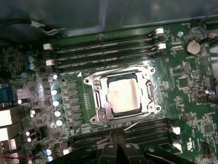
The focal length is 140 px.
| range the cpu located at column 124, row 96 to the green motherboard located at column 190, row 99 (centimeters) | 10.5 |
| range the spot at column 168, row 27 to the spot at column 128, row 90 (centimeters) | 11.2 |
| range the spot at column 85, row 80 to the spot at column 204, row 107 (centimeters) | 18.5 |
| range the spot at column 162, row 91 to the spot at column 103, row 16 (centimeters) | 13.2 |
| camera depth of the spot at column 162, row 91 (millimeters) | 199 |
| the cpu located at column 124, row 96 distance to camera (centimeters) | 18.6 |
